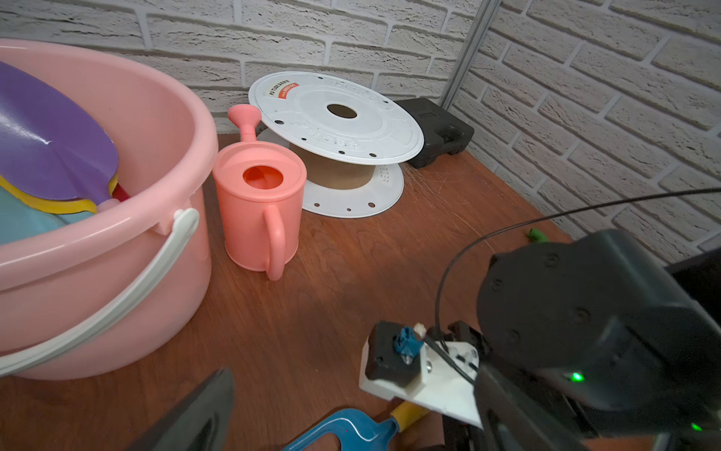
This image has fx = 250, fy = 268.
Q1. You're trying to reach the pink watering can. Move left or right?
a) left b) right
A1. a

Q2. How far is the pink watering can displaced vertically from the end effector's aim, in the end effector frame?
A2. Up: 1.8 cm

Q3. Along the gripper's axis, how far is the pink watering can ahead of the jaws?
a) 44.1 cm b) 20.9 cm
A3. b

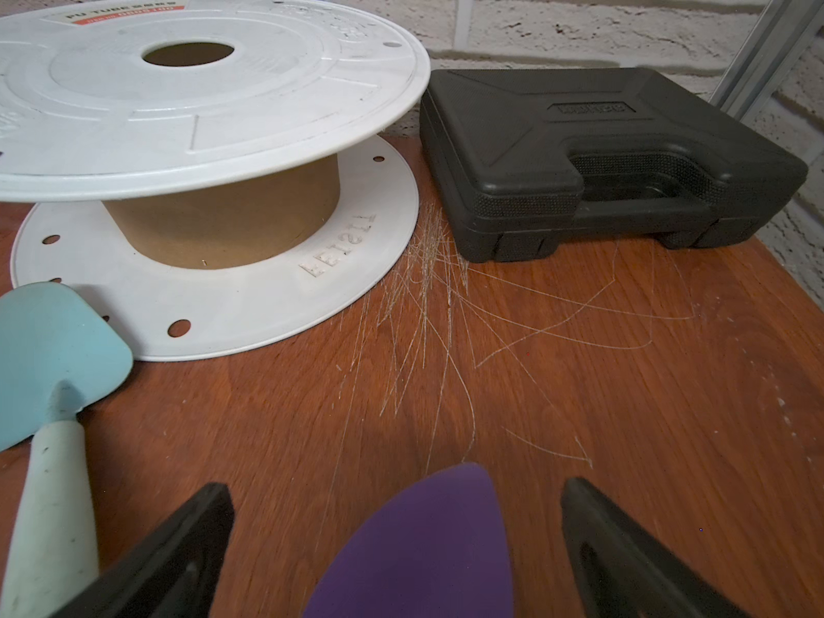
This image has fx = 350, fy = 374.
Q4. You're trying to reach the pale teal trowel. Move left or right?
a) right b) left
A4. b

Q5. How far is the white plastic spool displaced vertically from the end effector's aim, in the end effector frame?
a) up: 10.2 cm b) down: 10.2 cm
A5. a

Q6. Along the gripper's axis, how far is the white plastic spool ahead of the jaws?
a) 13.8 cm b) 6.5 cm
A6. a

